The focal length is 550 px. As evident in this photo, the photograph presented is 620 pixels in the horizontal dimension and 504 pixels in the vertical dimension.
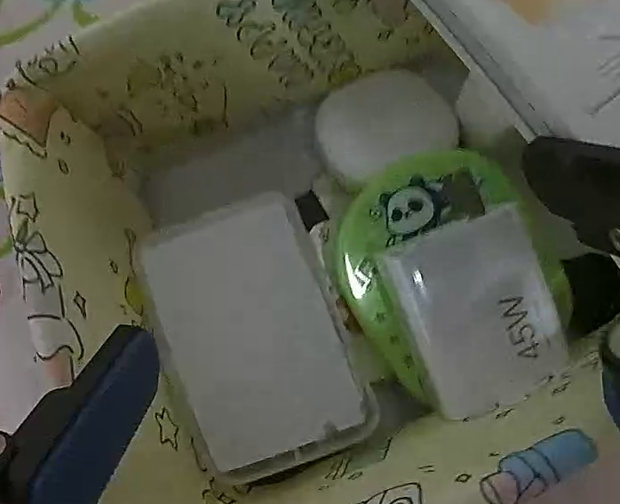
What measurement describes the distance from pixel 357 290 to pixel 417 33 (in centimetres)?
9.7

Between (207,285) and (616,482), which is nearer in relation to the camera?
(207,285)

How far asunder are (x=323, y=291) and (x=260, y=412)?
43 millimetres

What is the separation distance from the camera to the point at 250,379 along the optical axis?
0.540 feet

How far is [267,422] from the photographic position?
162 mm

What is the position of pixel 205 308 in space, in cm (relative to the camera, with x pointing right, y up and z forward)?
(-3.3, -1.8, 17.0)

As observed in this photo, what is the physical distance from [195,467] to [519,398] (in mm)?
102

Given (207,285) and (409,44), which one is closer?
(207,285)

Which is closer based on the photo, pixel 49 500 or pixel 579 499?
pixel 49 500

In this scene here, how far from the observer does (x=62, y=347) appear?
12.9cm

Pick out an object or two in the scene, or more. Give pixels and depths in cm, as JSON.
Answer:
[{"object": "white case", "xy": [260, 339], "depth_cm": 16.7}, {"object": "charger block", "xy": [474, 319], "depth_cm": 15.9}, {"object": "green panda-print case", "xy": [424, 204], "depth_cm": 17.6}]

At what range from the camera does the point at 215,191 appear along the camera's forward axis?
22.2 centimetres

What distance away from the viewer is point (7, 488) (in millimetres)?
71

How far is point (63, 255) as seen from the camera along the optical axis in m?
0.142

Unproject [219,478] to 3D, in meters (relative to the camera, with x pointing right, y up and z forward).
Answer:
(-0.030, -0.073, 0.163)

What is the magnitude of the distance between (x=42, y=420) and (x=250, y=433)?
0.086m

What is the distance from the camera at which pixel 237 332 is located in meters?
0.167

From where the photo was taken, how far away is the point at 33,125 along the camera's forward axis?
14.4cm
